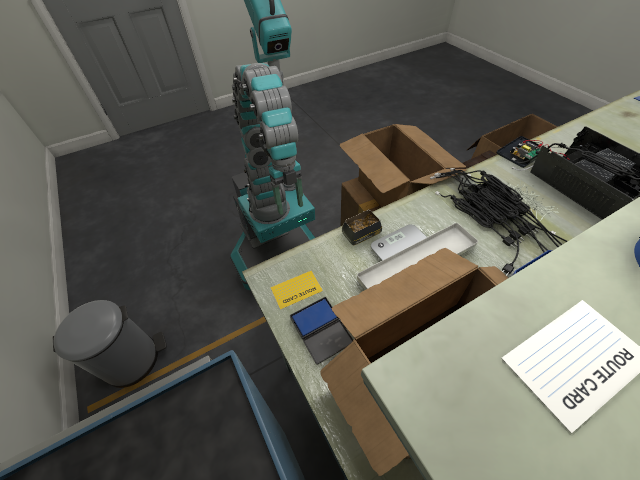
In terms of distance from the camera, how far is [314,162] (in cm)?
248.5

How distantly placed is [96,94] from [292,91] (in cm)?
160.8

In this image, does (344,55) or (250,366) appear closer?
(250,366)

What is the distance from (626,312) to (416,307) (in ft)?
1.25

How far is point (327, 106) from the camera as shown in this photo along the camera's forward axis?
9.805 ft

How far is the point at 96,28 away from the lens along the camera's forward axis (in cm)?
224.4

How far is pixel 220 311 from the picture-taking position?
5.663ft

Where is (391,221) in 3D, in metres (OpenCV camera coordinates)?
(0.233, -0.060, 1.082)

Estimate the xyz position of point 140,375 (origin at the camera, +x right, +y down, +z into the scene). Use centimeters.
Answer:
(-80.8, 61.0, 149.5)

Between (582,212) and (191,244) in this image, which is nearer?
(582,212)

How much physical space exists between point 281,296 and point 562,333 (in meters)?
0.68

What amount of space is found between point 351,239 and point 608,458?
767mm

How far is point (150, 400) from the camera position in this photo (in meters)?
0.56

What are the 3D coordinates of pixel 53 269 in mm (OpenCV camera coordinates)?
(-1450, 161, 1806)

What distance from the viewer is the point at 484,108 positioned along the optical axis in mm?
2890

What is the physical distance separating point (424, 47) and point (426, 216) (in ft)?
11.33

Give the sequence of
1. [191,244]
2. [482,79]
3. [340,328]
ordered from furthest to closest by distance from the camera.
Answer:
[482,79] > [191,244] > [340,328]

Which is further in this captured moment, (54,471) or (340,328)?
(340,328)

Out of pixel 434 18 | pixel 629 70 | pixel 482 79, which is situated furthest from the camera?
pixel 434 18

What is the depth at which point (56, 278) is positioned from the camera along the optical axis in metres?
1.78

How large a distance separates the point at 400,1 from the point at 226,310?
3.32 m

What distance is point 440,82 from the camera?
10.527 feet

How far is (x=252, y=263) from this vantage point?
1716mm
